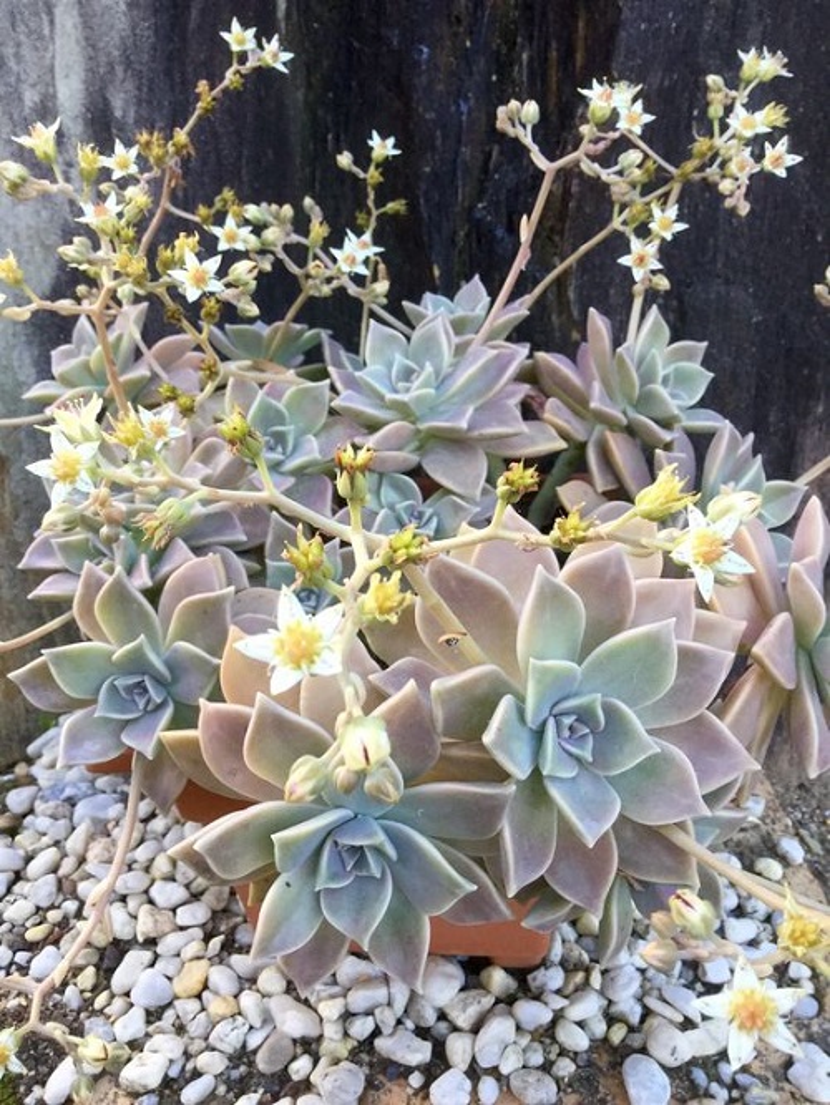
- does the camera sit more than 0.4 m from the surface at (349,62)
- yes
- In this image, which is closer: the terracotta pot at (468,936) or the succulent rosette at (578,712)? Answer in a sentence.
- The terracotta pot at (468,936) and the succulent rosette at (578,712) differ in depth, and the closer of them is the succulent rosette.
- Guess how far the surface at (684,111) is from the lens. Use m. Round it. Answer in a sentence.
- The surface at (684,111) appears at a camera distance of 0.58 m.
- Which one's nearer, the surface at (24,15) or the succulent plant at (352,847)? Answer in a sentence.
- Measured from the camera, the closer of the surface at (24,15) and the succulent plant at (352,847) is the succulent plant at (352,847).
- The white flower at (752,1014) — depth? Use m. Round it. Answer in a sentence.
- The white flower at (752,1014) lies at roughly 0.36 m from the camera.
